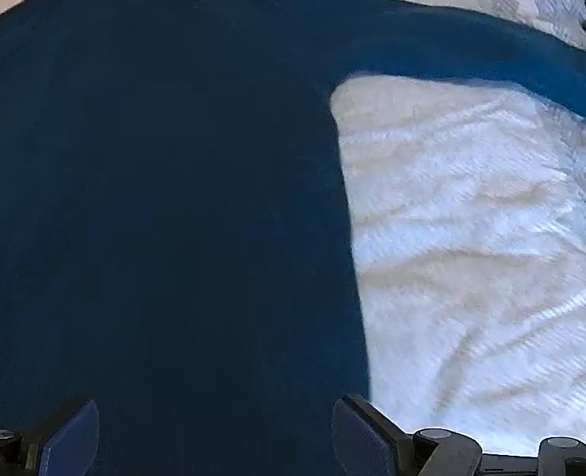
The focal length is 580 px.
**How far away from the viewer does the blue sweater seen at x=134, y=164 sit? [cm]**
45.3 cm

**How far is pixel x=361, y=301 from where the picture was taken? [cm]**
38.8 cm

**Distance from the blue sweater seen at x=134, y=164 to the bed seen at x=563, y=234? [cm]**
34.1 cm

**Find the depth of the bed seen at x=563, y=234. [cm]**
40.6 cm

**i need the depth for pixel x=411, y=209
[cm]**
42.5 cm

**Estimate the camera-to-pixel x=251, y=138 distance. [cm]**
46.3 cm

